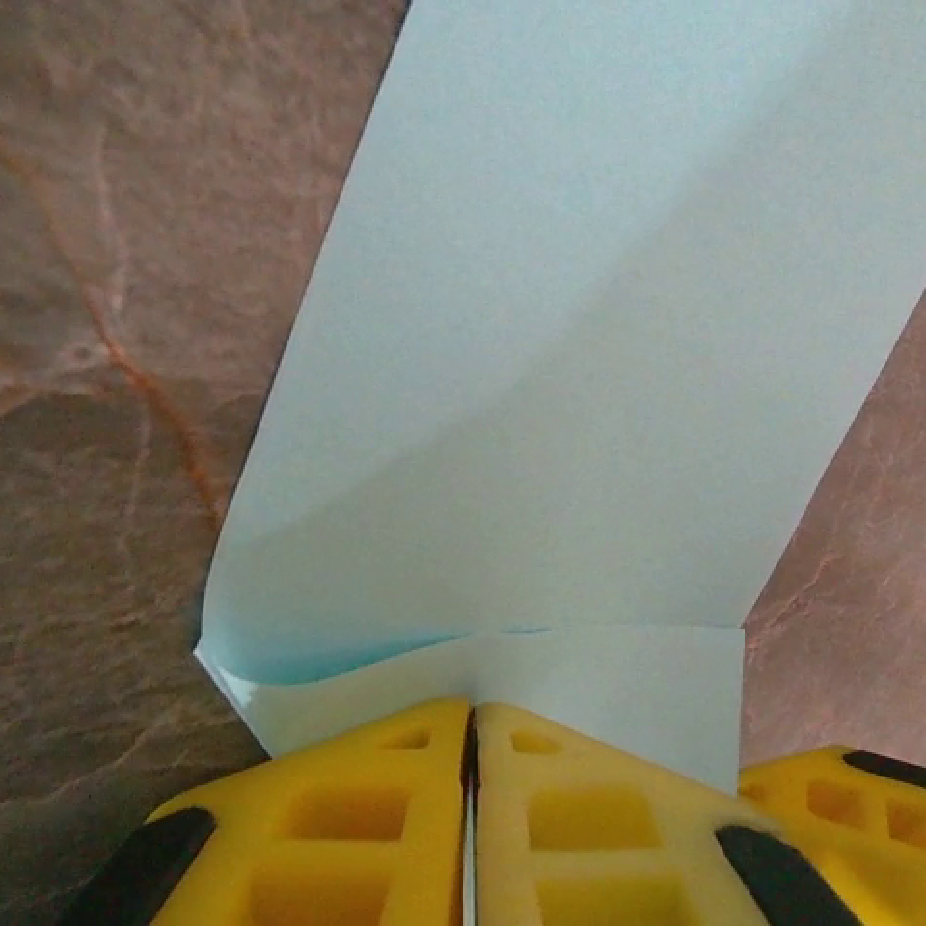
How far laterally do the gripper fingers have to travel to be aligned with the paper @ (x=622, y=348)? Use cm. 1.7 right
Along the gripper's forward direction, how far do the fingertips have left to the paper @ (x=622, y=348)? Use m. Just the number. 0.013
